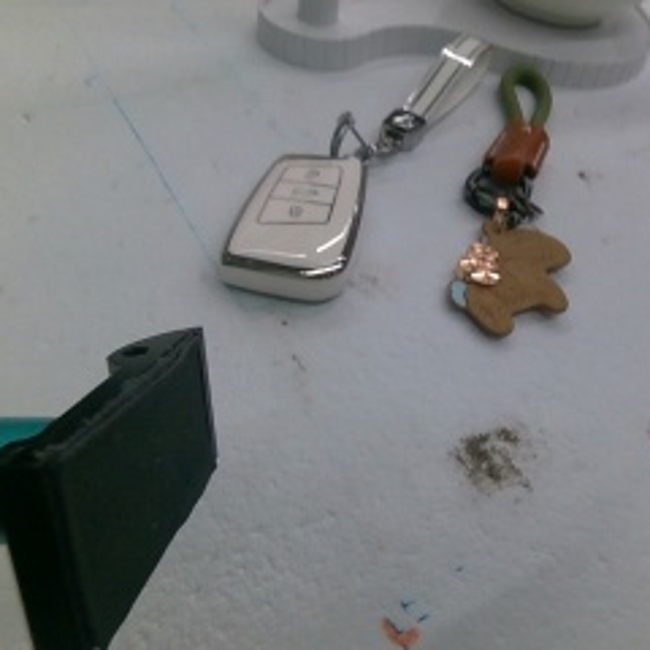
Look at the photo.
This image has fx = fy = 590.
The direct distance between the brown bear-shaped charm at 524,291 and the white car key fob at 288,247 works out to 83 millimetres.
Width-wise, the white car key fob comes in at 38 millimetres.
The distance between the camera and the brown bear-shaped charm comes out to 208 millimetres.
